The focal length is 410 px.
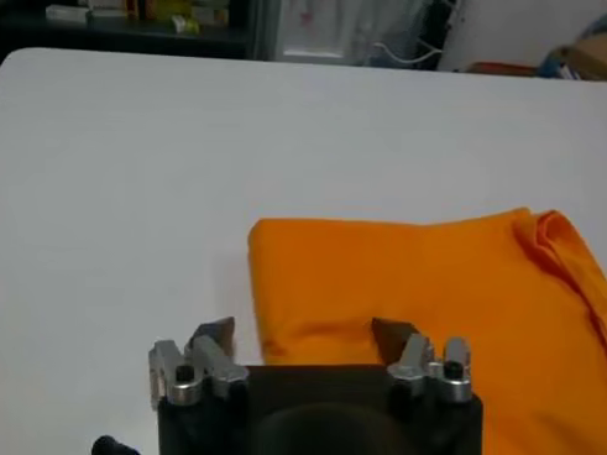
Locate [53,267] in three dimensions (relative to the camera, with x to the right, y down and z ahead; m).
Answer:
(-0.161, 0.026, 0.254)

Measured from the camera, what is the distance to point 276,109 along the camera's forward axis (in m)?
0.46

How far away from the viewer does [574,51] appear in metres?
2.06

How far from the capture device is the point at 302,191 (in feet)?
1.17

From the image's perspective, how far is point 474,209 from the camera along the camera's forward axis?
1.240 ft

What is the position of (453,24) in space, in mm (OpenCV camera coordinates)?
(590, -803, 1649)

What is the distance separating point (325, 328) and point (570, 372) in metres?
0.16

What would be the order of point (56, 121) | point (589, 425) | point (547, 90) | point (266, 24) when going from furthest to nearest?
point (266, 24), point (547, 90), point (56, 121), point (589, 425)

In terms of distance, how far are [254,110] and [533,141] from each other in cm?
33.7

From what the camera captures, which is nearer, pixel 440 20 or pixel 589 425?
pixel 589 425

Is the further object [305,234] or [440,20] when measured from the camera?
[440,20]

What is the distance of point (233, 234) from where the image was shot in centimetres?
30.3

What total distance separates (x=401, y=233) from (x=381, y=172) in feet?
0.36

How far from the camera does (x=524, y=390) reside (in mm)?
251

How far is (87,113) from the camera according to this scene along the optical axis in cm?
39.1

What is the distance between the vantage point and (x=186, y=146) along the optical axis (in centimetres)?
37.6

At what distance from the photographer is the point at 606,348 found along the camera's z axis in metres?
0.28

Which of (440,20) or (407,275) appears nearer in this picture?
(407,275)

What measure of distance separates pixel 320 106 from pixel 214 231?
24.5 centimetres

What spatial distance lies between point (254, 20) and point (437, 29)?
78.8 cm

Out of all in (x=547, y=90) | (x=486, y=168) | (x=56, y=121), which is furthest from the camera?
(x=547, y=90)

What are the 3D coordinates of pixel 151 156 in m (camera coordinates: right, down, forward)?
(-0.135, -0.063, 0.356)

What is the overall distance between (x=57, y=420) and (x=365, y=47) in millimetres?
1845
